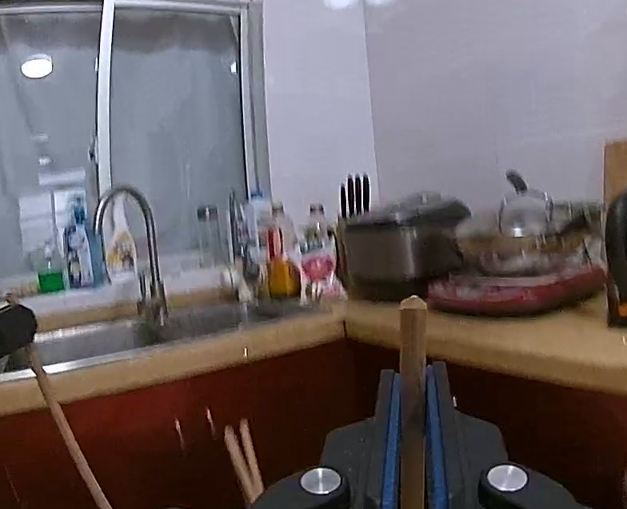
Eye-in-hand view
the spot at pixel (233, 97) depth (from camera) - 5.9 ft
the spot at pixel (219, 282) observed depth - 5.0 ft
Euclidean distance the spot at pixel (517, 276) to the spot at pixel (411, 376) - 3.0 ft
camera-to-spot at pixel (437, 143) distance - 5.2 ft
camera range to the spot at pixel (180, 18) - 5.6 ft
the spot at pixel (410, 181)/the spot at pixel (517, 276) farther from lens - the spot at pixel (410, 181)
